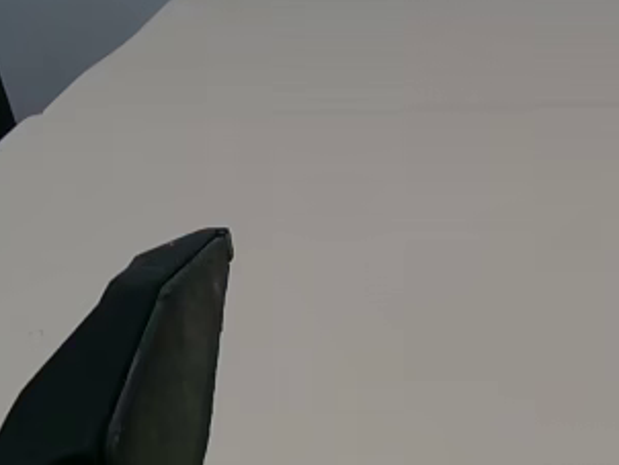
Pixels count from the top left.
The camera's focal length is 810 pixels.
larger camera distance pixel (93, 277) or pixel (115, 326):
pixel (93, 277)
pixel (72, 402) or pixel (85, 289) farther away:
pixel (85, 289)
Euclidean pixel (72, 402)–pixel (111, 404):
0.004 metres
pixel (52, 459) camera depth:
0.079 metres
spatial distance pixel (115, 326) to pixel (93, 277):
0.223 metres
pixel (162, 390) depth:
0.096 metres
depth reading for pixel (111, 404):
0.084 metres
